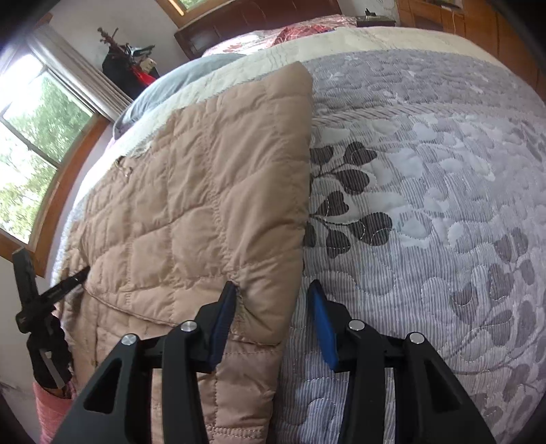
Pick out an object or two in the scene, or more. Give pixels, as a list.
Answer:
- blown-out window (24, 150)

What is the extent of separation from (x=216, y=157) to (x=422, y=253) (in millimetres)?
150

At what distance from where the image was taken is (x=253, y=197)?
11.2 cm

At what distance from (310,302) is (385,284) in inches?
1.71

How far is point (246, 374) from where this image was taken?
0.097 meters

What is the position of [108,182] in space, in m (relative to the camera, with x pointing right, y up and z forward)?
(-0.308, 0.096, 0.295)

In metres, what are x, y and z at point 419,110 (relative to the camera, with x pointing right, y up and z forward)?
(0.134, 0.112, 0.130)

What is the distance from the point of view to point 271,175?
0.363ft

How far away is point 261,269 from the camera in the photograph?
0.338 ft

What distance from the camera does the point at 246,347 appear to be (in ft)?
0.339

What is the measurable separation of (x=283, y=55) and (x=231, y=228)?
1.158 feet

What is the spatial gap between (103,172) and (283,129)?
0.613 meters

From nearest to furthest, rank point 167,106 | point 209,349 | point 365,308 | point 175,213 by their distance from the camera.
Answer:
point 209,349, point 365,308, point 175,213, point 167,106

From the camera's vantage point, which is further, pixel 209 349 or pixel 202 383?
pixel 202 383

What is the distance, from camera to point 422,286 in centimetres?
9.2

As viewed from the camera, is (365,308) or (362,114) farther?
(362,114)

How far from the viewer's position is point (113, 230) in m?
0.184

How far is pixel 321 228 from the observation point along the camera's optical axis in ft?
0.426
